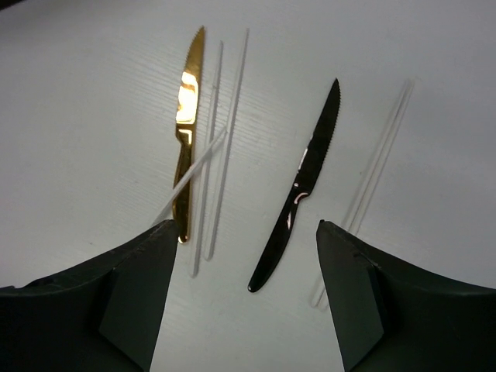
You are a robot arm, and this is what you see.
Would sliding the black knife seen at 314,155 a little rightward in the image bring it nearer to the gold knife seen at 188,97?
Answer: No.
If a laser dot intended for the gold knife seen at 188,97 fell on the black knife seen at 314,155, would the dot be off to the right or left of where it should be?
Answer: Right.
